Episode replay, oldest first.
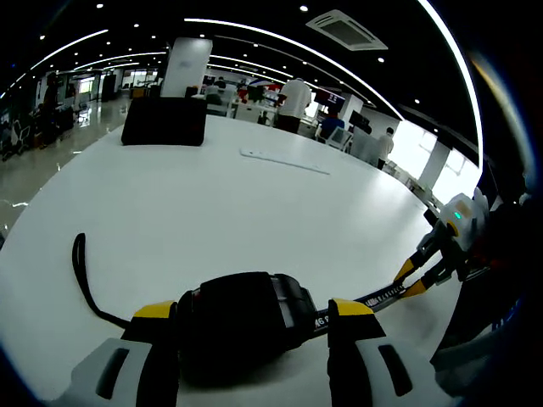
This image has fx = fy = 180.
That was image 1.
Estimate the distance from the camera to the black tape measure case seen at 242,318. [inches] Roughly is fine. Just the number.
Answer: 3
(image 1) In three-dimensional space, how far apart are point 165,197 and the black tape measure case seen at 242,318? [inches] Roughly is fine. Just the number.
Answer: 9
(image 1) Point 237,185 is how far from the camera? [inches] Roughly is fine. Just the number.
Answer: 13
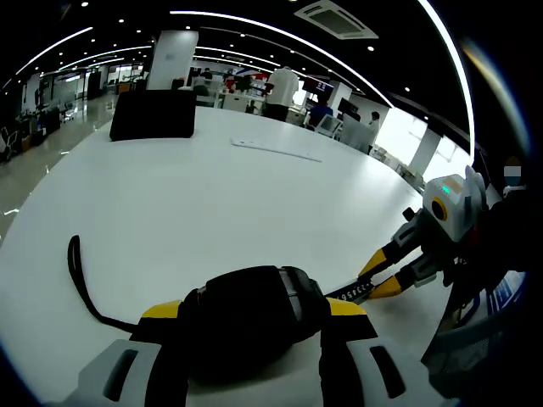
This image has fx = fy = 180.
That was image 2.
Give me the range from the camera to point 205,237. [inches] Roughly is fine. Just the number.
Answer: 8
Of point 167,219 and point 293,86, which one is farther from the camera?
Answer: point 293,86
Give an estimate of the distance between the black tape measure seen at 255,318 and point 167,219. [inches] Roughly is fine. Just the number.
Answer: 7
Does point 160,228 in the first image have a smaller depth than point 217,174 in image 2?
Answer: Yes
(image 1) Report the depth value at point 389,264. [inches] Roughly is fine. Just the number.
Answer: 10
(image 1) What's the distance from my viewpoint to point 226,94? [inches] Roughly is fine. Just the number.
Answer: 99
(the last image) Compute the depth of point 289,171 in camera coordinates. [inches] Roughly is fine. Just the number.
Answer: 16
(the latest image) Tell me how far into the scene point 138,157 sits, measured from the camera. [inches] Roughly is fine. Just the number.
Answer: 11
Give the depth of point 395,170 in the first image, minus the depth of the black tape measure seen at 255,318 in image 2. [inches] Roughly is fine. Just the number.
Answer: 167
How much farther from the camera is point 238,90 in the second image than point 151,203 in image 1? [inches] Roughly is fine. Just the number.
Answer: 110
